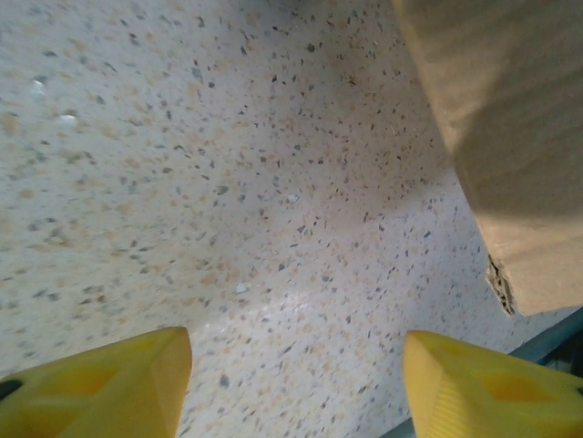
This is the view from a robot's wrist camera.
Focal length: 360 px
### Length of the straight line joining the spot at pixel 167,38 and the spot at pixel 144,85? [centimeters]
The distance is about 1.8 cm.

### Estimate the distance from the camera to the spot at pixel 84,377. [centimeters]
Estimated at 7.1 cm.

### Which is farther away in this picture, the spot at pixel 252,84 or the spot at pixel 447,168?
The spot at pixel 447,168 is the more distant one.

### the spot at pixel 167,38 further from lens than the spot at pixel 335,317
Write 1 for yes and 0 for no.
0

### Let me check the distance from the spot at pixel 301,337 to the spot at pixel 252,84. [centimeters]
10.4 cm or so.

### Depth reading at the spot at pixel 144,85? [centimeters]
Its depth is about 11.5 cm.

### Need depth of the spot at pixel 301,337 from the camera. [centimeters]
The depth is 15.1 cm.

